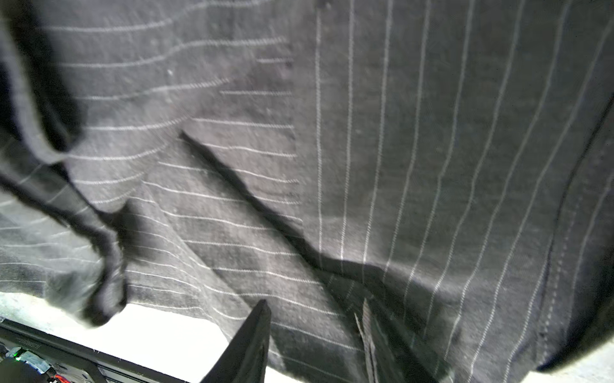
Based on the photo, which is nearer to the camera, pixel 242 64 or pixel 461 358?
pixel 242 64

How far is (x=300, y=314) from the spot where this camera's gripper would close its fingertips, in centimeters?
2.3

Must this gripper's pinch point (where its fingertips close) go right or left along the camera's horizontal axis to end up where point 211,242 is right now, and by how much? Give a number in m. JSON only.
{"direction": "left", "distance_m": 0.053}

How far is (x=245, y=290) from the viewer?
11.7 centimetres

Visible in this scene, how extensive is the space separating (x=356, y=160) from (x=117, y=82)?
100 mm

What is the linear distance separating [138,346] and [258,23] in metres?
0.311

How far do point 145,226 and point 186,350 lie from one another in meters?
0.147

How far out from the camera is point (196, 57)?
0.251 ft

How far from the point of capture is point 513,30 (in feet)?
0.204

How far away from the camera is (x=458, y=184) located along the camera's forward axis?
81 millimetres

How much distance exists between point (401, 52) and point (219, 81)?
0.211 feet

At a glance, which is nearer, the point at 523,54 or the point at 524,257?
the point at 523,54

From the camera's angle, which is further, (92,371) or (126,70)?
(92,371)

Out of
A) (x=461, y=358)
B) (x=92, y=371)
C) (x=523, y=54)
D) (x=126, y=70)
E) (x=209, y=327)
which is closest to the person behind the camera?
(x=523, y=54)

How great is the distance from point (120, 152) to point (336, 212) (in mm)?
101

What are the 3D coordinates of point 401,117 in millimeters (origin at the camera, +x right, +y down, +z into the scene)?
(31, -23, 76)

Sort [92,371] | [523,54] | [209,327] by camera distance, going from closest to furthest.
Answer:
[523,54] → [209,327] → [92,371]

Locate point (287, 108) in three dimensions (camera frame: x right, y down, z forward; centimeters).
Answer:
(-1.0, -2.9, 8.2)

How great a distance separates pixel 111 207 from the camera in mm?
119

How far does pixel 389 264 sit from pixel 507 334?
2.41 inches

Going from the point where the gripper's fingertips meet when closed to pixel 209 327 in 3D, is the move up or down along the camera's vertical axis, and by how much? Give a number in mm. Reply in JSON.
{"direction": "down", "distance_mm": 59}

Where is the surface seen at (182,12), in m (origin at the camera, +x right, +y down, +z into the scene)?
(-0.045, -0.056, 0.074)

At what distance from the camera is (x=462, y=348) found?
0.346 feet

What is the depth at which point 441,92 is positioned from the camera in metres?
0.071

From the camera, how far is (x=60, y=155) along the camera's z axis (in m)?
0.101

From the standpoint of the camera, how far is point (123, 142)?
0.311 ft

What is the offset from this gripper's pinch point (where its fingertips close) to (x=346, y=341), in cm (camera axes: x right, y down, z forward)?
(1.7, 2.3, 1.6)
